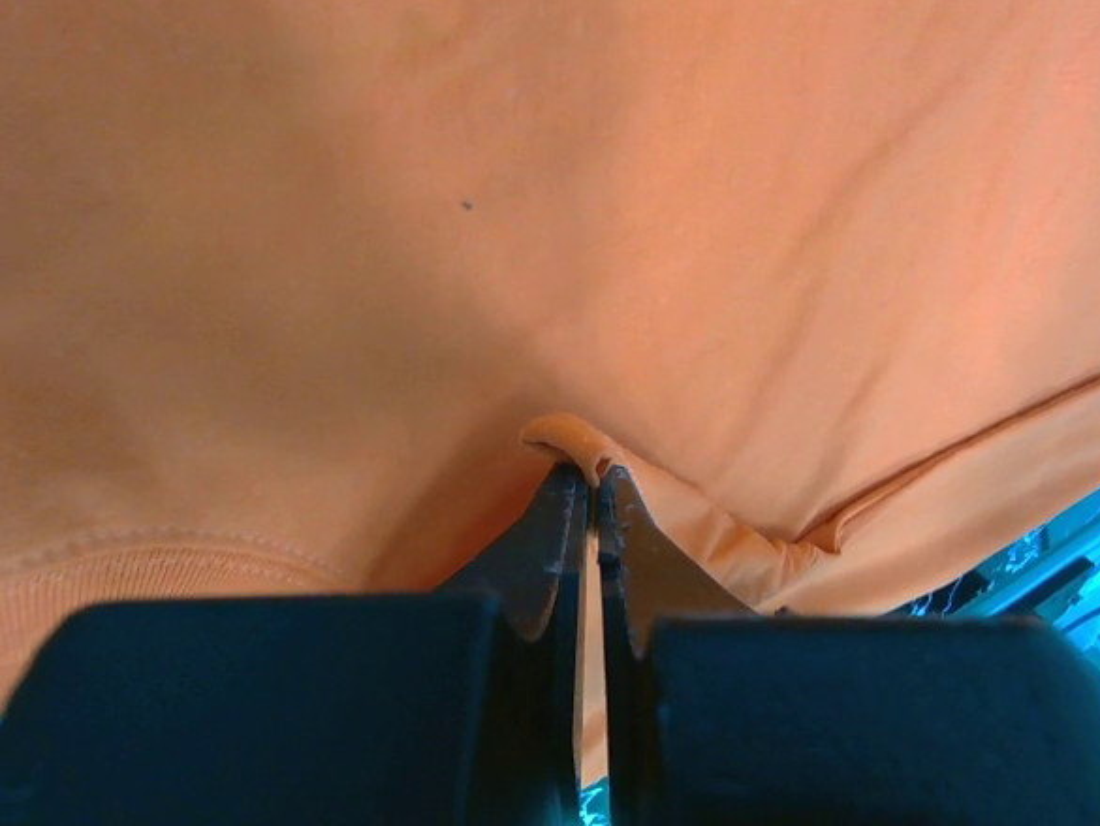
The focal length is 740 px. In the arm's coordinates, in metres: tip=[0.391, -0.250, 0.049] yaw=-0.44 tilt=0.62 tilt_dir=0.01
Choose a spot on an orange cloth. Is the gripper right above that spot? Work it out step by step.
Orange cloth: at (824, 209)
Spot straight below the gripper: (524, 398)
Error right in the picture: about 0.089 m
Error up in the picture: about 0.029 m
Picture right, in the arm's axes = (cos(yaw), sin(yaw)) = (cos(-0.44), sin(-0.44)) = (0.905, -0.426)
Picture up, in the arm's axes = (-sin(yaw), cos(yaw)) = (0.426, 0.905)
Move = error right * picture right + error up * picture up = 0.089 * (0.905, -0.426) + 0.029 * (0.426, 0.905) = (0.093, -0.012) m
Target = tip + move = (0.391, -0.250) + (0.093, -0.012) = (0.484, -0.262) m
Distance to move = sqrt(0.093^2 + (-0.012)^2) = 0.094 m
Lined up (within 0.02 m)? 0.094 >= 0.02, so no
